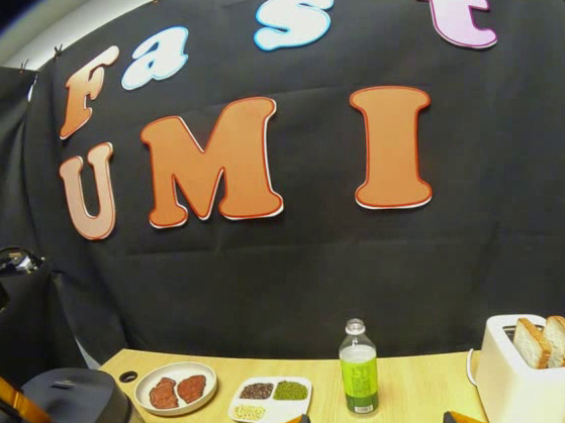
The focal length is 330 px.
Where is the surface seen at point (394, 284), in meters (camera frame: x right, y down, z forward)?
(0.240, 0.176, 0.652)

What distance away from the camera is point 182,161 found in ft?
2.487

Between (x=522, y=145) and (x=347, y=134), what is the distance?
1.265 feet

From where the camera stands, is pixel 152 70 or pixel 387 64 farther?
pixel 152 70

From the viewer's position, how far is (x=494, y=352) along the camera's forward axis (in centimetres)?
37.2

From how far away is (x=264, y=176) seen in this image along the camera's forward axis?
71.0cm

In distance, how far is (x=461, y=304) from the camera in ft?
1.998

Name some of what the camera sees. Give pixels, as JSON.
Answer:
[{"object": "green-labelled clear plastic bottle", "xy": [358, 369]}]

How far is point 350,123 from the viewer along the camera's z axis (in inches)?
25.89

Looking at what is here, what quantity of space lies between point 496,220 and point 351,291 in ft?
1.213

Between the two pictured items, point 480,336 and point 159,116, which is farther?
point 159,116

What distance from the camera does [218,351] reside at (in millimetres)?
792

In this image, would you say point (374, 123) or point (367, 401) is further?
point (374, 123)

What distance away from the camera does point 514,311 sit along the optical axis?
56.9cm

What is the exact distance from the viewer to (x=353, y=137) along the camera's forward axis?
658 mm

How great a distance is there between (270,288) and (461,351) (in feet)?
1.616

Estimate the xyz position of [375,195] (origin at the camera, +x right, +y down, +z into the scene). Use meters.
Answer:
(0.189, -0.041, 0.653)

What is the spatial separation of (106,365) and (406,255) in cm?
91.6
